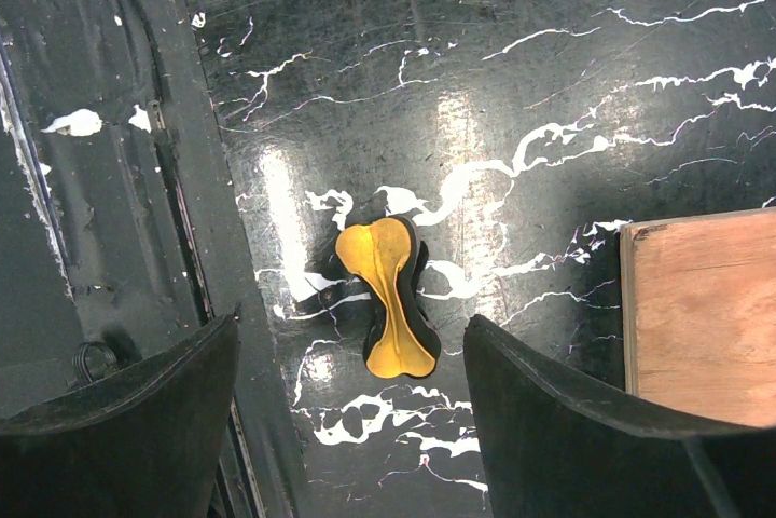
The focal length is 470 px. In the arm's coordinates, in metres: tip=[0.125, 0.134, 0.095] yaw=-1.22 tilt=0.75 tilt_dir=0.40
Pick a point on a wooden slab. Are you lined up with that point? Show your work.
Wooden slab: at (717, 269)
Where the gripper would land if it went straight down: (348, 276)
Gap right in the image ≈ 0.170 m
Gap up in the image ≈ 0.006 m
Image right, in the arm's axes = (cos(yaw), sin(yaw)) = (cos(-1.22), sin(-1.22)) = (0.344, -0.939)
Image up, in the arm's axes = (-sin(yaw), cos(yaw)) = (0.939, 0.344)
Move = gap right · image right + gap up · image up = 0.170 · (0.344, -0.939) + 0.006 · (0.939, 0.344) = (0.064, -0.158) m
New position = tip + move = (0.125, 0.134) + (0.064, -0.158) = (0.189, -0.024) m
Distance to move = √(0.064² + (-0.158)²) = 0.170 m
Lined up (within 0.02 m)? 0.170 ≥ 0.02, so no
